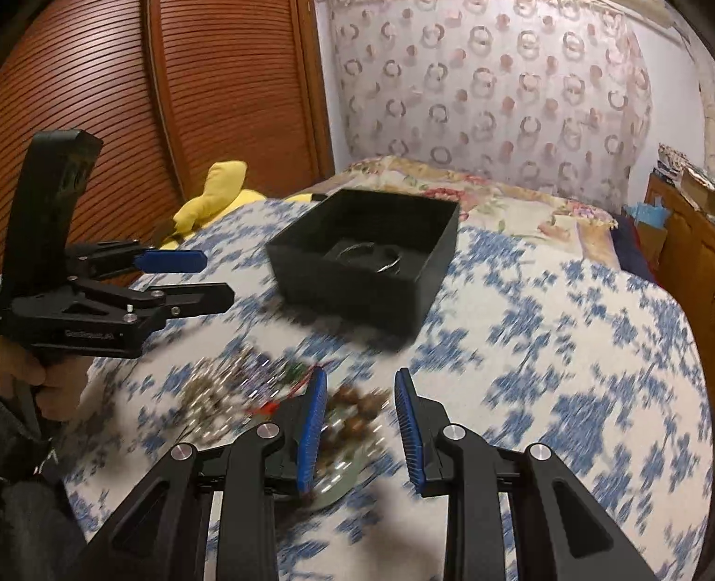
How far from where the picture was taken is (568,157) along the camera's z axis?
139.8cm

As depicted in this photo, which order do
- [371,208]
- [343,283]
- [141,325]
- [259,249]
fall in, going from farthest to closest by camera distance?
[259,249]
[371,208]
[343,283]
[141,325]

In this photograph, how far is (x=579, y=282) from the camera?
0.748ft

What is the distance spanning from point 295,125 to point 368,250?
1147 mm

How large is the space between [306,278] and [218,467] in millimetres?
168

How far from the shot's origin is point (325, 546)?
103 mm

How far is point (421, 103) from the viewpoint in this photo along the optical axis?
1.702 meters

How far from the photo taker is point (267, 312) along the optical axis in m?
0.246

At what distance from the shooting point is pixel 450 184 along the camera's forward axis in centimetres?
120.9

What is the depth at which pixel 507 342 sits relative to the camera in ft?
0.626

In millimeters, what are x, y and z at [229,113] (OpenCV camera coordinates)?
(-461, -648, 831)

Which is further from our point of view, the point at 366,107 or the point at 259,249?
the point at 366,107

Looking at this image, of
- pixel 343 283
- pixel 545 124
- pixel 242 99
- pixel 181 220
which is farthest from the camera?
pixel 545 124

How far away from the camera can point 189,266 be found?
0.651 feet

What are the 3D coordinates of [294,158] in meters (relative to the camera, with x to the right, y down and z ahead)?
(-0.290, -0.610, 1.213)

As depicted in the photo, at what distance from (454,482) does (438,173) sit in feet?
4.765

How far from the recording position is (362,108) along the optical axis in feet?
6.296

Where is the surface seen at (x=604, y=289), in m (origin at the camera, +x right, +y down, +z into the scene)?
(0.254, -0.006, 0.215)

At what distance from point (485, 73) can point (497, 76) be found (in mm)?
83

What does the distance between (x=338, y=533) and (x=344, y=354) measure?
0.400 feet

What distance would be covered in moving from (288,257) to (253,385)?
0.097 metres

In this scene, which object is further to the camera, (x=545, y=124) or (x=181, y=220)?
(x=545, y=124)

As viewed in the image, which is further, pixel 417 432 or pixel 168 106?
pixel 168 106
